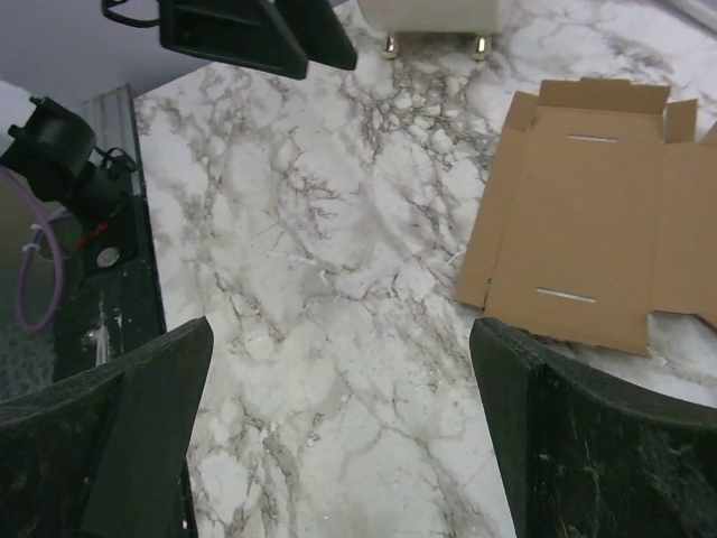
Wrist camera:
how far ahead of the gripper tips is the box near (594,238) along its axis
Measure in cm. 20.2 cm
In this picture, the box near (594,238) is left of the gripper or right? right
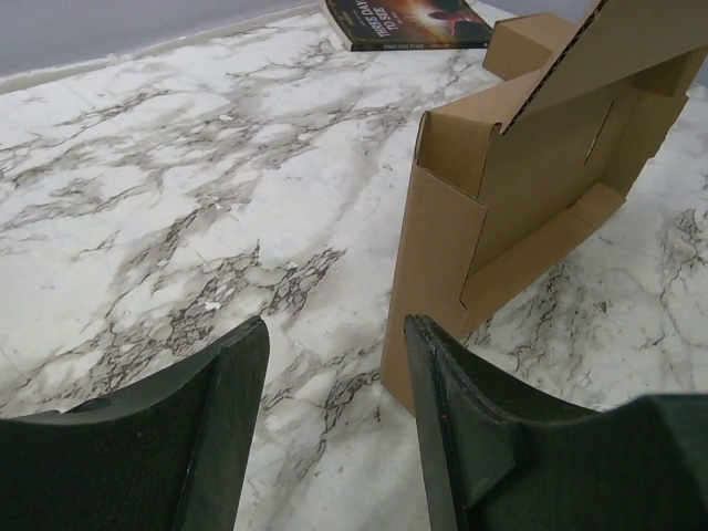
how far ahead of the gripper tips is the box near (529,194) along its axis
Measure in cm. 11.6 cm
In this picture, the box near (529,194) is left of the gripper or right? right
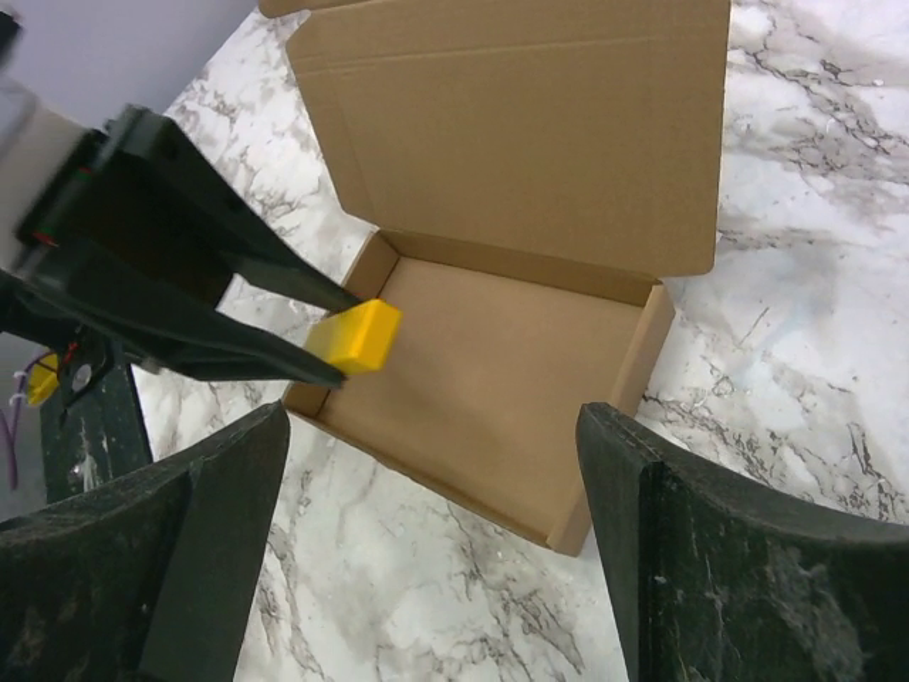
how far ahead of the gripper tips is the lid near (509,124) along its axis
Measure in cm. 16.0 cm
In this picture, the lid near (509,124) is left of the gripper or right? right
